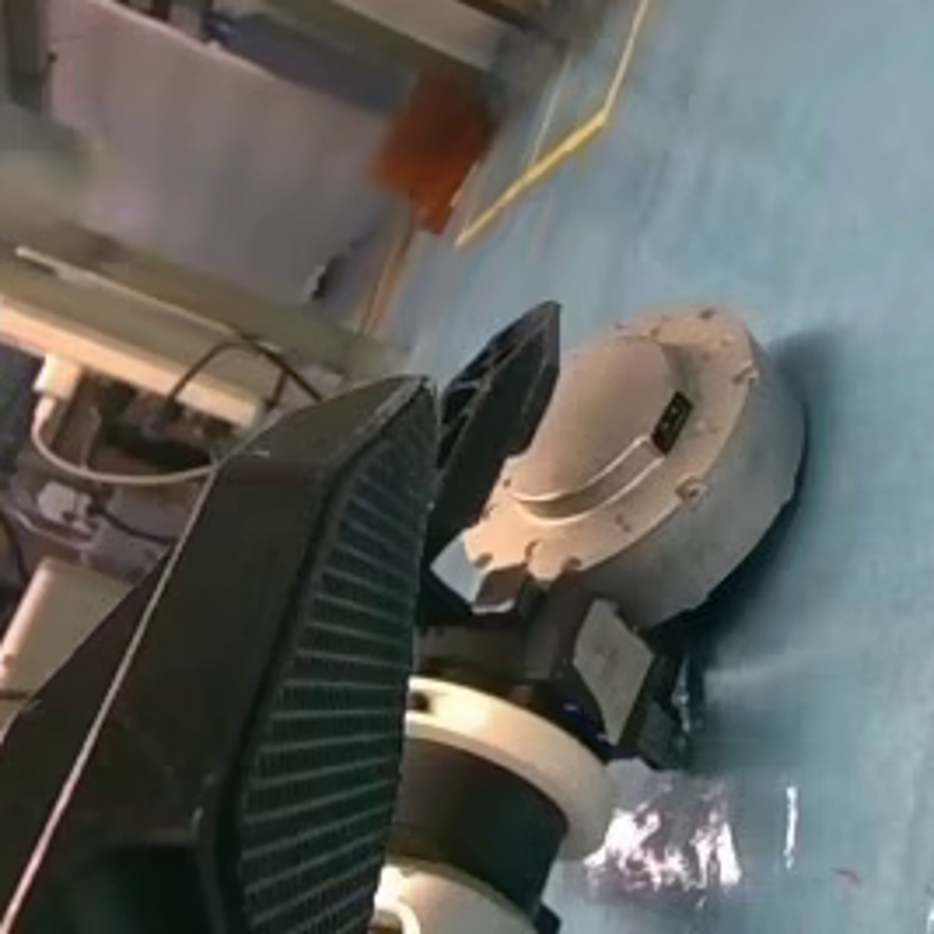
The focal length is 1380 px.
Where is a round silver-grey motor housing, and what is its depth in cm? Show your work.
Location: (659, 463)
Opposite edges: (589, 582), (739, 321)
Size in the image = √((739 - 589)² + (582 - 321)²) = 301 px
True size ≈ 8.4 cm
Depth = focal length × true size / size in the image = 1380 × 8.4 / 301 = 38.5 cm
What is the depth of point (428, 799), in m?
0.29
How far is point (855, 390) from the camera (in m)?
0.36
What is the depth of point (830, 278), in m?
0.40
